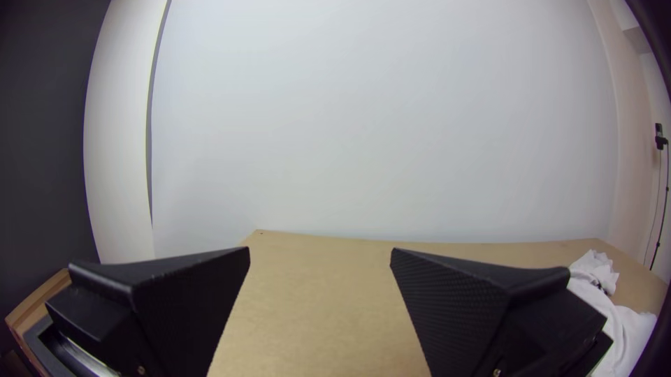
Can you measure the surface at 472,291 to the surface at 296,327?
26.2 cm

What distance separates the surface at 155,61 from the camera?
56.6 cm

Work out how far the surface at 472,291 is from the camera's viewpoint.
5.1 cm

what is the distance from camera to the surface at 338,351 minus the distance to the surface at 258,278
-15.1 cm

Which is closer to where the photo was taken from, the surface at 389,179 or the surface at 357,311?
the surface at 357,311

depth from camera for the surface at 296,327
26.2 cm

